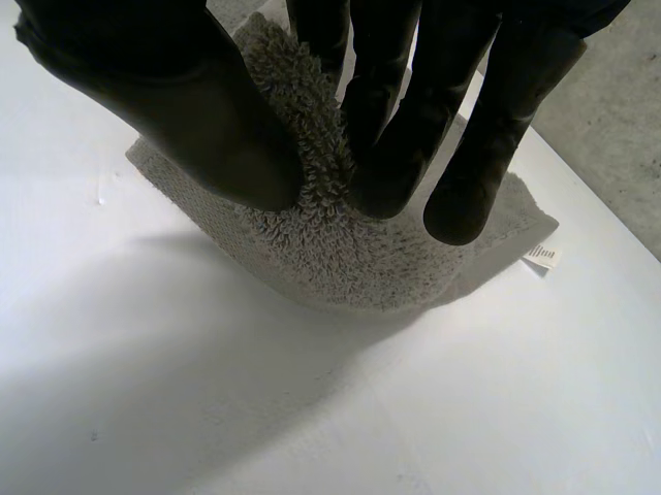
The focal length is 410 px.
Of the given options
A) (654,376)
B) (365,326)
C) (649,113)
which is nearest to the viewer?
(365,326)

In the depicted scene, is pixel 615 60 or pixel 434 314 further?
pixel 615 60

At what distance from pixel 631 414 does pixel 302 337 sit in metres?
0.23

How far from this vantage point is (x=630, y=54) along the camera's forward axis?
522 millimetres

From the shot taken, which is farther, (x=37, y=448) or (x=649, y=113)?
(x=649, y=113)

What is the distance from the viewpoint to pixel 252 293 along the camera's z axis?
17.5cm

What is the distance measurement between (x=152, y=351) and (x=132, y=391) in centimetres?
1.5

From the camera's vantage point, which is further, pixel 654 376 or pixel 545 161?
pixel 545 161

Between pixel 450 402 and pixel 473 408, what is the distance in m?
0.01

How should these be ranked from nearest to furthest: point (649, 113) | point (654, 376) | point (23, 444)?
point (23, 444), point (654, 376), point (649, 113)

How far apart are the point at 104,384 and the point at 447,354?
15.9 centimetres

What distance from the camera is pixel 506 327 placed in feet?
0.83

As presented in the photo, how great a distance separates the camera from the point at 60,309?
0.453ft

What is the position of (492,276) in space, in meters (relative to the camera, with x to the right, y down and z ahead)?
(0.114, 0.023, 0.280)

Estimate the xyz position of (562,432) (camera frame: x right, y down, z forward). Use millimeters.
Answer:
(127, 102, 217)

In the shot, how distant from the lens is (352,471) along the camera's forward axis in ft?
0.50

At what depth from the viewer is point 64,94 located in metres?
0.20

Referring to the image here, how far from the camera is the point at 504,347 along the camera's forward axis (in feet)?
0.79

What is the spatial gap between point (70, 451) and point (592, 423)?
26.1 cm

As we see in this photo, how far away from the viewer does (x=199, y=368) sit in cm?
14.7

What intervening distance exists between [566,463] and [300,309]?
160 mm

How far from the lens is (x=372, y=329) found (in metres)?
0.20

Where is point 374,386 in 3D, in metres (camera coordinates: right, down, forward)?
(0.021, 0.062, 0.178)
